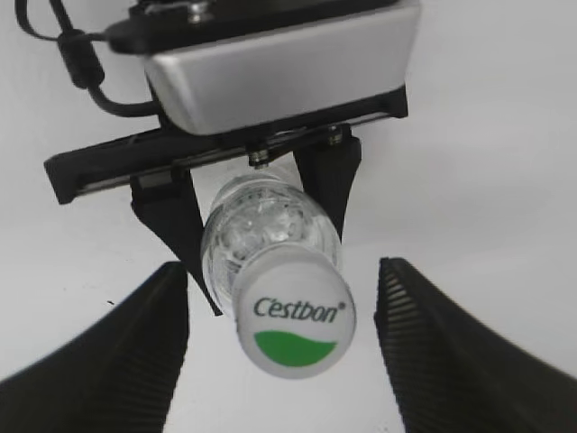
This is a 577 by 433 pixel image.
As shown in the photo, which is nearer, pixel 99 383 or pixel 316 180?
pixel 99 383

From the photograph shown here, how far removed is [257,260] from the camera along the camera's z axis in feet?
0.359

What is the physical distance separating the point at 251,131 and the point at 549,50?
0.777ft

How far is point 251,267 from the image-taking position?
4.22 inches

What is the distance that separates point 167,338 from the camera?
9.9 centimetres

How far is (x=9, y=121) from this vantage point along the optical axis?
0.839 ft

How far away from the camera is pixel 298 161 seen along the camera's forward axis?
0.203 m

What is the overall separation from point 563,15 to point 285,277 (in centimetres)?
29.1

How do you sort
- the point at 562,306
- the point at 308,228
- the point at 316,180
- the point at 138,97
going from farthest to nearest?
1. the point at 562,306
2. the point at 138,97
3. the point at 316,180
4. the point at 308,228

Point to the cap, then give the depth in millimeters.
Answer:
[295, 316], 101 millimeters

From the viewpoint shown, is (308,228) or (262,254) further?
(308,228)

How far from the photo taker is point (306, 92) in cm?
10.6

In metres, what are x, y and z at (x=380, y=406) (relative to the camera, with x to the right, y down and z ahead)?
(0.060, 0.137, 0.296)

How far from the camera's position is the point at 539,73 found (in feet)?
0.943

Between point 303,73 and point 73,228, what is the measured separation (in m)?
0.217

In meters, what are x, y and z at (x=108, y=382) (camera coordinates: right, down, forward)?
(-0.028, 0.028, 0.069)

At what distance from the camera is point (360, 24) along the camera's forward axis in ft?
0.334

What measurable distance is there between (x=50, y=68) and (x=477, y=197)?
0.271 metres
